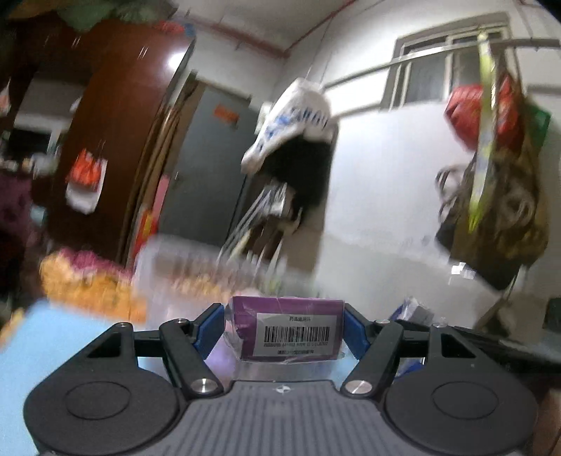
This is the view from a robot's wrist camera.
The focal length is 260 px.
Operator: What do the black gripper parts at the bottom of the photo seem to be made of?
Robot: Plastic, by the look of it
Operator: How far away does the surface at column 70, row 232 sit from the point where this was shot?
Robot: 5.7 feet
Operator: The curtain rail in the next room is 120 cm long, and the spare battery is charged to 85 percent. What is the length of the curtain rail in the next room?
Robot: 120 cm
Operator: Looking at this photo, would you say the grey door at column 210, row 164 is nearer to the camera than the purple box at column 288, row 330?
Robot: No
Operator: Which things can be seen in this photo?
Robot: A black gripper, a purple item with a barcode, a blue surface, hanging bags and clothing, and doors or tall panels.
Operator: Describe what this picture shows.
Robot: A black gripper is at a purple item with a barcode, in a room with a blue surface on the left and bags and clothing hanging behind.
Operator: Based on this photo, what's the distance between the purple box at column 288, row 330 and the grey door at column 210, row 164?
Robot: 8.6 feet
